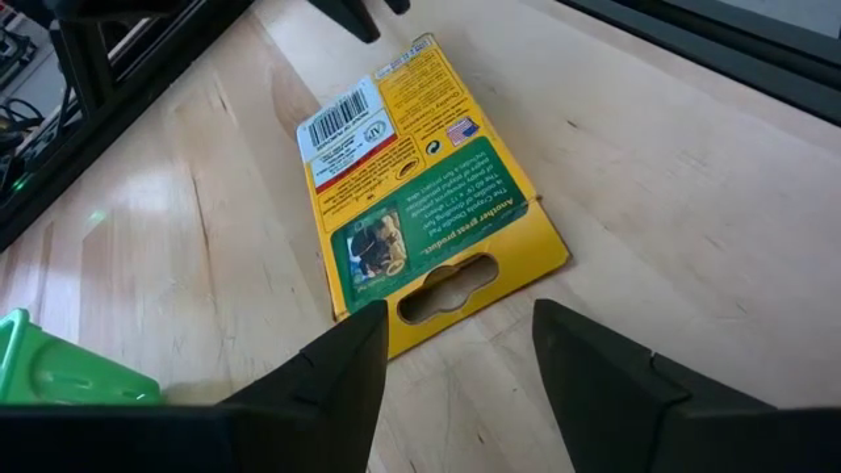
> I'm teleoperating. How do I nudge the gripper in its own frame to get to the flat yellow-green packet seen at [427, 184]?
left 0.9 centimetres / up 2.5 centimetres / forward 4.2 centimetres
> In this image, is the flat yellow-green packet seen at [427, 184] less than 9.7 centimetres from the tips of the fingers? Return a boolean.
true
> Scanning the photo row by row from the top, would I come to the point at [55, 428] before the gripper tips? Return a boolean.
false
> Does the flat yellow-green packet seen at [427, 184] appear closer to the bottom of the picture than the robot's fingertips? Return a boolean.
false
